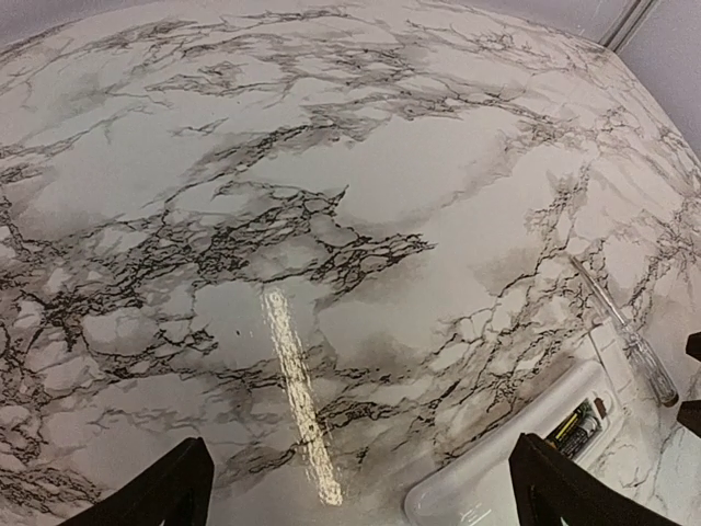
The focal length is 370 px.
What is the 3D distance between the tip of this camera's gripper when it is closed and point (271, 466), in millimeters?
63

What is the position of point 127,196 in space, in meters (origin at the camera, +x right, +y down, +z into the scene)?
(-0.126, -0.041, 0.173)

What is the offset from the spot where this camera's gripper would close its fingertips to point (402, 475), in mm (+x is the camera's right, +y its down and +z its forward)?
(19, 36, 52)

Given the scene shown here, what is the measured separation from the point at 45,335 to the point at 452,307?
207mm

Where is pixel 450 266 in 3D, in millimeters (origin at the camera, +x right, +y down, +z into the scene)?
(50, -2, 196)

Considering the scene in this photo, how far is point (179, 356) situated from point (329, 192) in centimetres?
11.5

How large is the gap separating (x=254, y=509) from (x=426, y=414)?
8.7 centimetres

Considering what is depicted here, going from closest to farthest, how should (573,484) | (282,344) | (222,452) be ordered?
1. (573,484)
2. (222,452)
3. (282,344)

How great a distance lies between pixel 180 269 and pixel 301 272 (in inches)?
2.35

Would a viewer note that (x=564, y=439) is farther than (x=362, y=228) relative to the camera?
No

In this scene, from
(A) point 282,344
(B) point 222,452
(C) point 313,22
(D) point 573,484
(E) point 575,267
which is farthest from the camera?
(C) point 313,22

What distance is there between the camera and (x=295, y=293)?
17.1 centimetres

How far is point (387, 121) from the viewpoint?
23.5cm

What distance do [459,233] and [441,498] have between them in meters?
0.140

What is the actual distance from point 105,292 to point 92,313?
0.041 feet

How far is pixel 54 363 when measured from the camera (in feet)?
0.424

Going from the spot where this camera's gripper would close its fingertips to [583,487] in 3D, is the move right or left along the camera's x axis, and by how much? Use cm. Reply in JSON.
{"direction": "right", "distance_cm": 4.7}

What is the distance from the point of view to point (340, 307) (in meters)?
0.173

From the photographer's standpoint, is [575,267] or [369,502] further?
[575,267]

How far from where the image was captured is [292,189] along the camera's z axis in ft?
0.643

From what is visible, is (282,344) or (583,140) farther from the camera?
(583,140)

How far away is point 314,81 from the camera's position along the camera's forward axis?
24.0cm

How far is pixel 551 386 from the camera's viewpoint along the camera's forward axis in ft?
0.560

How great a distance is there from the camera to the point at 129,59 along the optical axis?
0.220 m

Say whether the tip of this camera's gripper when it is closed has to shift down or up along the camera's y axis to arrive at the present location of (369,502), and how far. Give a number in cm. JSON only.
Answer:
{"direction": "down", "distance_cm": 4.6}

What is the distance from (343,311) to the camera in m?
0.173

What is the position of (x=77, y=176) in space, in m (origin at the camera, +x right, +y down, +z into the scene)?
(-0.166, -0.056, 0.171)
